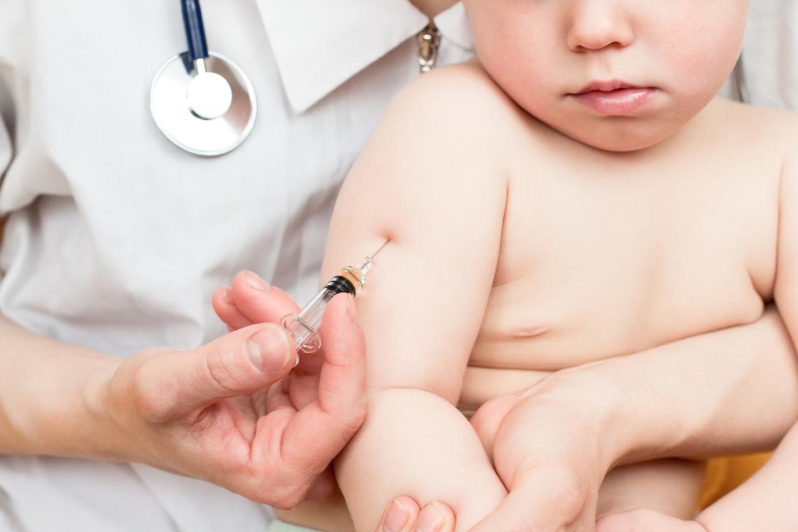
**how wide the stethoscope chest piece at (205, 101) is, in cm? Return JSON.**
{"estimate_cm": 5}

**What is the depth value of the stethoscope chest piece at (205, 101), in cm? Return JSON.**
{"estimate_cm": 53}

